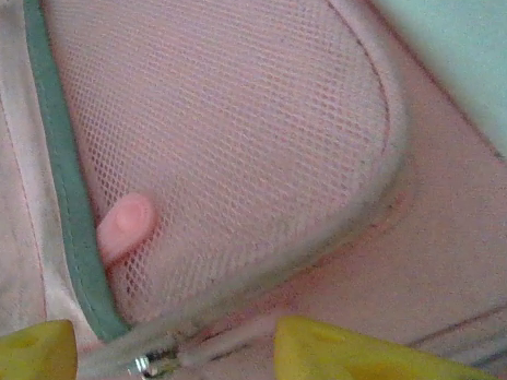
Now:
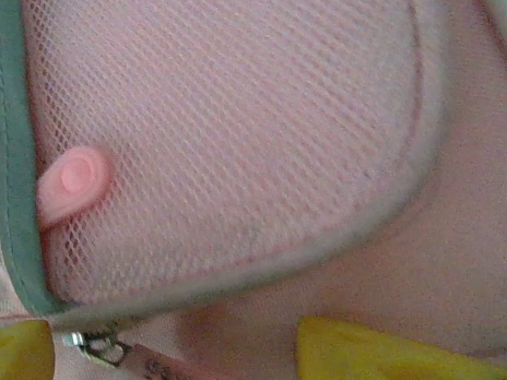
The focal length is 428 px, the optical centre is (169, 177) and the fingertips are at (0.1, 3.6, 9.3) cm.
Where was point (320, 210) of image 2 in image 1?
[334, 195]
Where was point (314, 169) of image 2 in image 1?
[322, 168]
